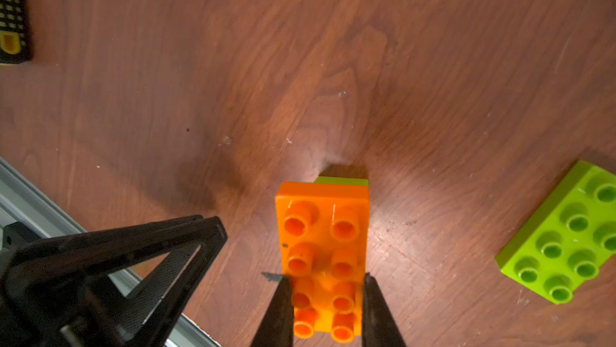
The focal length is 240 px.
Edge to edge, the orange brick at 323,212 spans 0.031 meters.
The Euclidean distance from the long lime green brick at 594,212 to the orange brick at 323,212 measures 0.126 meters.
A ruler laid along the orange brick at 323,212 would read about 0.059 meters.
